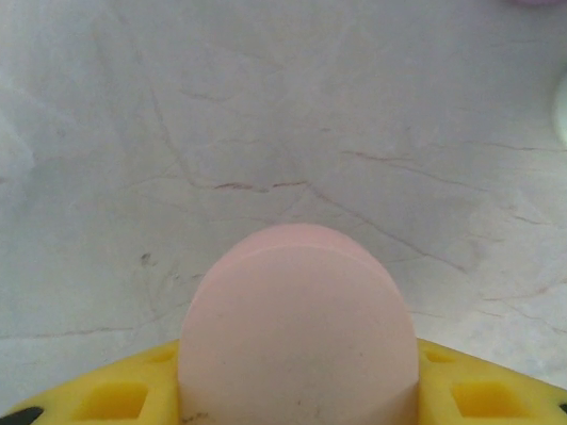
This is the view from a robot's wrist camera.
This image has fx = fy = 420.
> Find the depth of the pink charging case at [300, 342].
6.7 cm
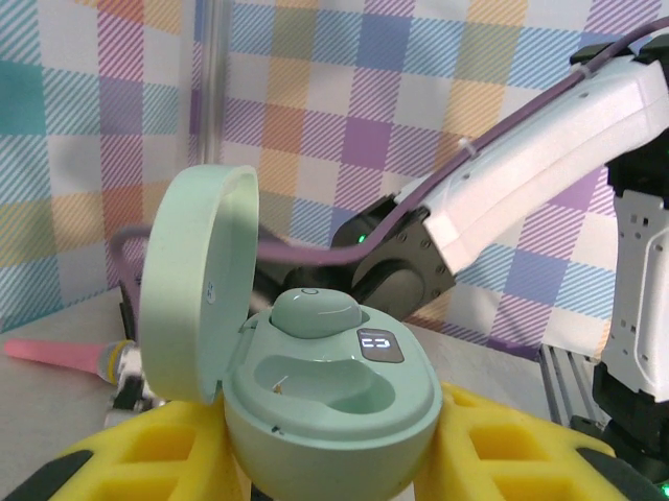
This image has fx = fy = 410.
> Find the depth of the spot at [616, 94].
25.3 cm
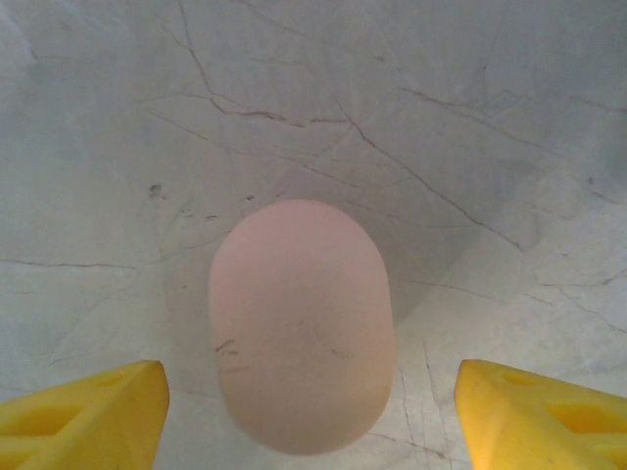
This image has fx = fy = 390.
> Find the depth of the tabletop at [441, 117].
10.2 cm
